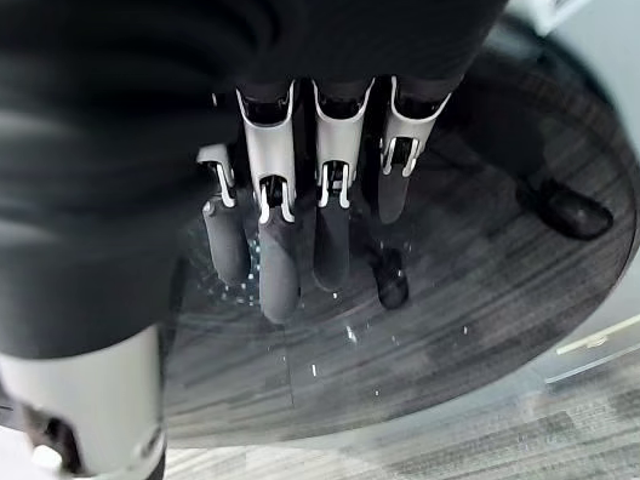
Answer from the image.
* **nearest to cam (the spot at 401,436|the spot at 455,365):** spot at 455,365
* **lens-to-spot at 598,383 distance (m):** 0.490
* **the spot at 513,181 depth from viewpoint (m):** 0.189
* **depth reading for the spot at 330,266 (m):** 0.136
